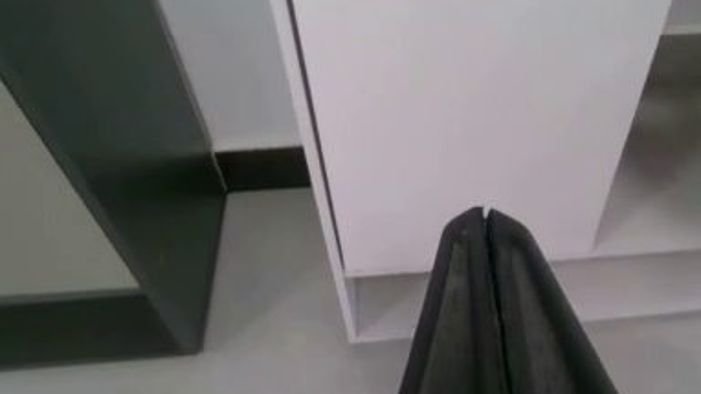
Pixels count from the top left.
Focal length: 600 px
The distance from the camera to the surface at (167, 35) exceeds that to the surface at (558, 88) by 275 mm.
